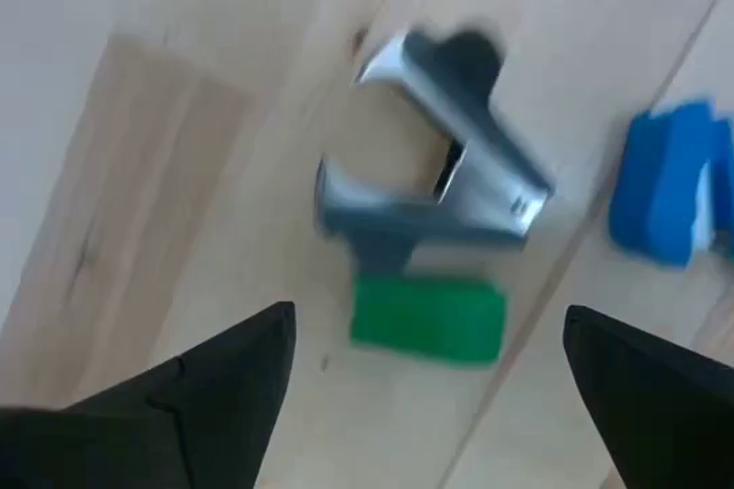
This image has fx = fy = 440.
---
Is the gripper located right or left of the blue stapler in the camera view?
left
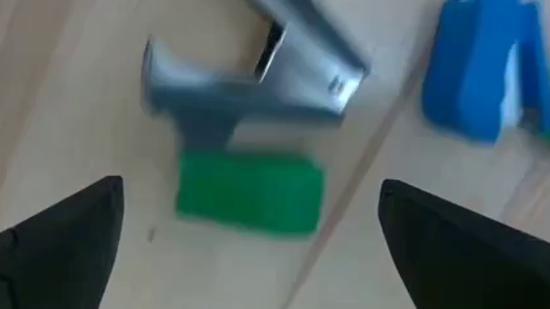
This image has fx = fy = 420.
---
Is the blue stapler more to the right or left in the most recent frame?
right
